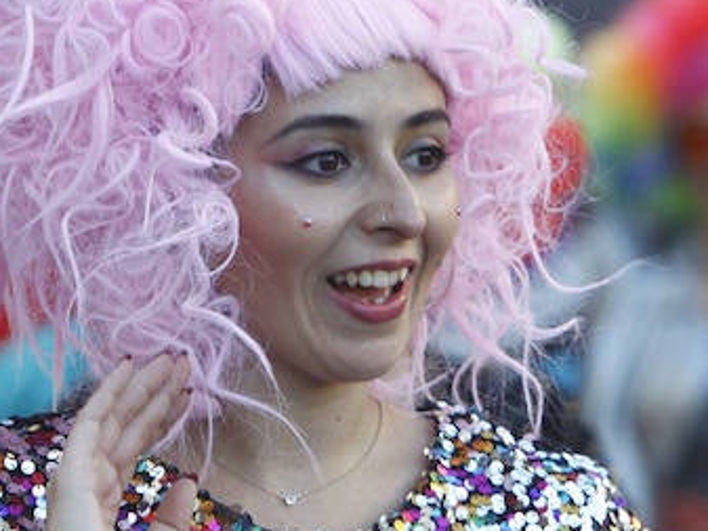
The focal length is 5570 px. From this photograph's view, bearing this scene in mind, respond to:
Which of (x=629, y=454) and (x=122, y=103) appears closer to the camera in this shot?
(x=122, y=103)

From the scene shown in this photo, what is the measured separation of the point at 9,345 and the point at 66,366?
1059 millimetres

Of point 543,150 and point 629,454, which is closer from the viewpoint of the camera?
point 543,150

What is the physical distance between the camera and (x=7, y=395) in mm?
6480

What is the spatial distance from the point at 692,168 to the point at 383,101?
8.49m

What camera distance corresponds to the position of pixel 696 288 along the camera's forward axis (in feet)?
40.2

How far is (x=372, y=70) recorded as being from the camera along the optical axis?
187 inches

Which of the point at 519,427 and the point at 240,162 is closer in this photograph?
the point at 240,162

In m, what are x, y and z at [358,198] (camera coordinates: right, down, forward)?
(0.00, -0.06, 4.73)

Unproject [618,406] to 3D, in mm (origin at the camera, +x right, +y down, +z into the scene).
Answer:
(552, 294, 11617)

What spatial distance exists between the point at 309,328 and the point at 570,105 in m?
1.48

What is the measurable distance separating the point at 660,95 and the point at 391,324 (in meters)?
8.94

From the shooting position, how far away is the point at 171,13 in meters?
4.69

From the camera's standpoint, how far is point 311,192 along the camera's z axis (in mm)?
4733

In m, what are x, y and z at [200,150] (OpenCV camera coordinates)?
(-0.13, -0.10, 4.71)

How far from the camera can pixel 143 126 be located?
15.5 ft

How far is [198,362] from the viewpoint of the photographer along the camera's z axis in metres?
4.72

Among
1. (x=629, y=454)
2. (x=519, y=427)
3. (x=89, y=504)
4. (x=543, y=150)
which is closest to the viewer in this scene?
(x=89, y=504)

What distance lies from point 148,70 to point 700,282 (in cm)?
768

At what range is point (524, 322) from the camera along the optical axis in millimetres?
5221

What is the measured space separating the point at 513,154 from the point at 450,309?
172 mm

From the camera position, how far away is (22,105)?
4.64 meters

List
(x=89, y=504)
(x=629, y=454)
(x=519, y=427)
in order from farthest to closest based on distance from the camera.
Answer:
(x=629, y=454) > (x=519, y=427) > (x=89, y=504)
